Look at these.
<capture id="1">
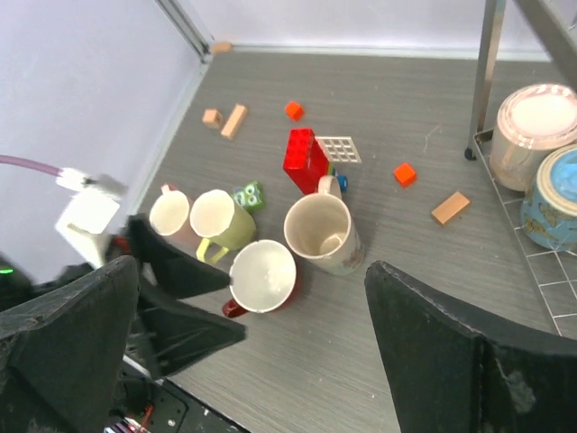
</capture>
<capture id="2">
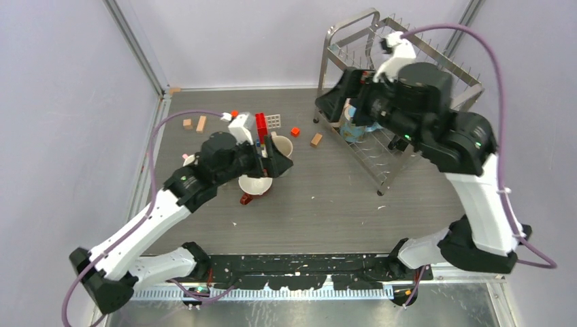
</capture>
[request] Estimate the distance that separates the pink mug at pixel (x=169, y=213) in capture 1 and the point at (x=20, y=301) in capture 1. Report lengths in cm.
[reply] 40.8
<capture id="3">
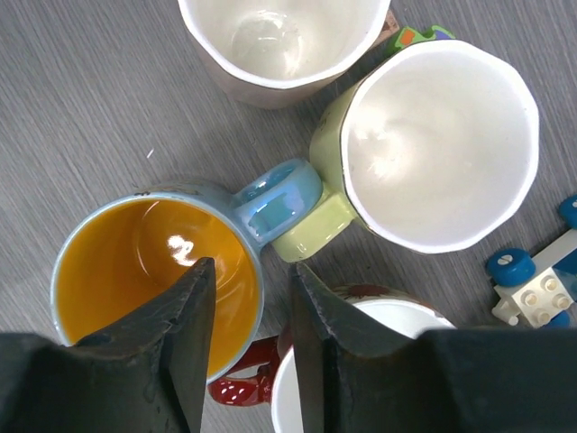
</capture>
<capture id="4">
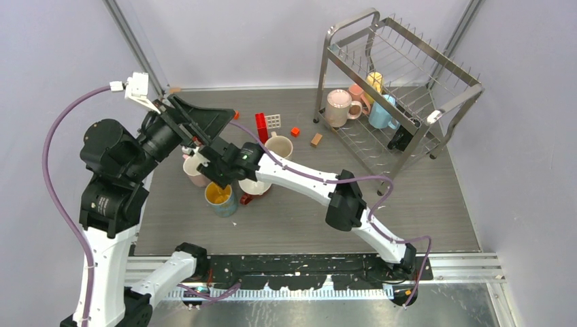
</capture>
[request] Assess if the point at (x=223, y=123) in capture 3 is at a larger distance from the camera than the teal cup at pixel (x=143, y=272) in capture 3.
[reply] yes
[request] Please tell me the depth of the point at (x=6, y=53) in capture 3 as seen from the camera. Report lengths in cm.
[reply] 23.2
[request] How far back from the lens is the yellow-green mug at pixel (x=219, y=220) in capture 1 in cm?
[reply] 63.5
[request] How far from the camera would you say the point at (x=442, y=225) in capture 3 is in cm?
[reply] 17.9
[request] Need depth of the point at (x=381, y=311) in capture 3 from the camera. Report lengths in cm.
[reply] 20.4
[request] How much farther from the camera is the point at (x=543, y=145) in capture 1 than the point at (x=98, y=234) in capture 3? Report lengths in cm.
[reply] 27.9
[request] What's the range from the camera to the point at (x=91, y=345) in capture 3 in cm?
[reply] 6.8
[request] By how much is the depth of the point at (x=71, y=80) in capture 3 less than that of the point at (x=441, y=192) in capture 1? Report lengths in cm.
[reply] 38.7
